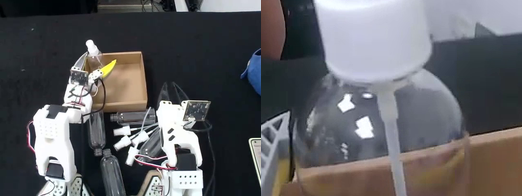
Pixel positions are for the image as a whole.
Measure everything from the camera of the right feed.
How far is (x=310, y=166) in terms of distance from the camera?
0.373ft

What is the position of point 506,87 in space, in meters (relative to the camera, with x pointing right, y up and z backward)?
(0.081, 0.009, -0.327)

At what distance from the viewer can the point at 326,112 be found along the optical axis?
111mm

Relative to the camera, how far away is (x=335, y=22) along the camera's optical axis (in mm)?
97

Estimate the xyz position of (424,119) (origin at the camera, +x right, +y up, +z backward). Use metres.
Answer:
(0.008, -0.005, -0.110)

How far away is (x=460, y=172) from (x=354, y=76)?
40 millimetres

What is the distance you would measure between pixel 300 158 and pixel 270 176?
1.2 centimetres

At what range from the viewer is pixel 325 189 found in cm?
11.3

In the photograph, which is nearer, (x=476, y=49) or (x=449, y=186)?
(x=449, y=186)

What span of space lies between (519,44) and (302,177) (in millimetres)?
313

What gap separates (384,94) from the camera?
105mm

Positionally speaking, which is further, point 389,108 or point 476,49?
point 476,49

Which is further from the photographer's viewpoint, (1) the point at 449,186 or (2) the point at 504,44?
(2) the point at 504,44

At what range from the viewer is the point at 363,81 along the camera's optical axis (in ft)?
0.335

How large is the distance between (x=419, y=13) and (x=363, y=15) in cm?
1.4

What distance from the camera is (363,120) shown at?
0.352 ft

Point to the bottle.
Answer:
(373, 122)

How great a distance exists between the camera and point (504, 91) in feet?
1.055
